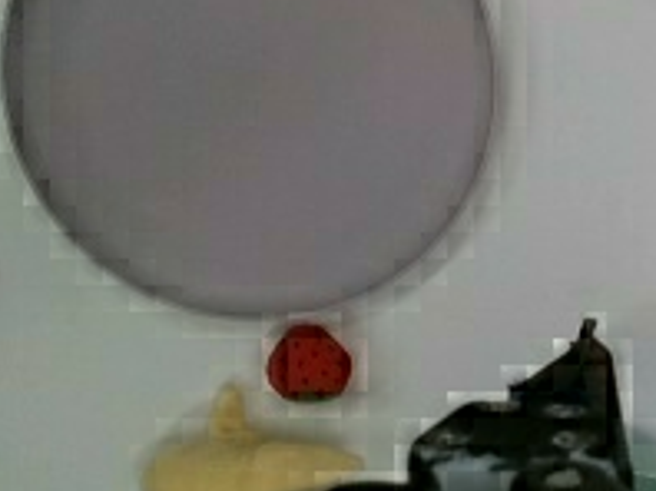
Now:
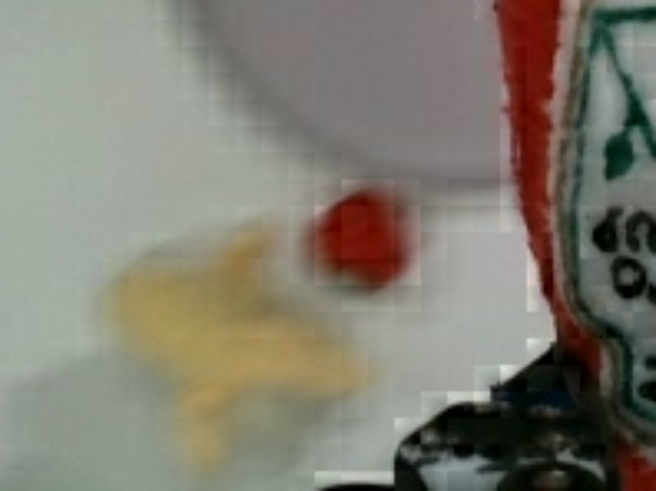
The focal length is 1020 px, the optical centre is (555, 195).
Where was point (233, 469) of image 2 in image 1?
hidden
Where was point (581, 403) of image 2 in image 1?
on the gripper
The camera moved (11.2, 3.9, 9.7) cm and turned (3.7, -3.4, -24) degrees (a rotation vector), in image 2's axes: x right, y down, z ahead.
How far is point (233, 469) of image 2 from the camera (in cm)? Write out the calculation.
Match in image 1: hidden, so can't triangulate
Depth by eye ~ 43.4 cm
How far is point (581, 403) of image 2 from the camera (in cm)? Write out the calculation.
Match in image 1: it moves with the camera, so can't triangulate
Depth by eye ~ 13.3 cm
